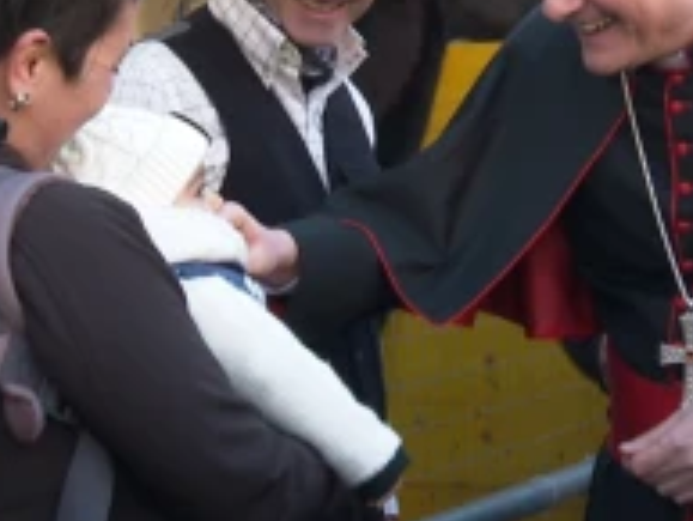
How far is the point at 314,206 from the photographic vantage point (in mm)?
3050

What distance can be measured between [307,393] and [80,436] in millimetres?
270

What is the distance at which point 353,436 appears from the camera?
2.05 metres

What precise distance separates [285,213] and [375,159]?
321 millimetres

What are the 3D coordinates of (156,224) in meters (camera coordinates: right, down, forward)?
(-0.20, -0.04, 2.07)

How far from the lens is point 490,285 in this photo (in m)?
2.97

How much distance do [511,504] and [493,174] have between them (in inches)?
50.7

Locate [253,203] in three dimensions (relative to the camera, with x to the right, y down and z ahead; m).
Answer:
(-0.14, -0.09, 2.98)

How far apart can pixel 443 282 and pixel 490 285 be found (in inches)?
2.8

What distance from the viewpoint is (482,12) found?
4438mm

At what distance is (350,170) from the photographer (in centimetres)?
314

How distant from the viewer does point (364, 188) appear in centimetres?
305

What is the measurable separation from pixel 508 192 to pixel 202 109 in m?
0.48

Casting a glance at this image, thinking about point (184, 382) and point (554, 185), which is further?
point (554, 185)

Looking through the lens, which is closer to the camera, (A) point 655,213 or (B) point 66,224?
(B) point 66,224

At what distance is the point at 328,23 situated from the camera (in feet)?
9.97

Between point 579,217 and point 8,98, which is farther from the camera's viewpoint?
point 579,217

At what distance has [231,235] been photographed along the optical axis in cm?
215

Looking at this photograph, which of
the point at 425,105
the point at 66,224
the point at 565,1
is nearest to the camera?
the point at 66,224

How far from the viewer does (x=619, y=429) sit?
305 cm

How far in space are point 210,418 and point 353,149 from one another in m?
1.38

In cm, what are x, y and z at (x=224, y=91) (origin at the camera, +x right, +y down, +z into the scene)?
(-18, -25, 295)

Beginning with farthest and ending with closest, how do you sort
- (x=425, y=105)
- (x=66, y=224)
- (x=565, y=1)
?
(x=425, y=105), (x=565, y=1), (x=66, y=224)
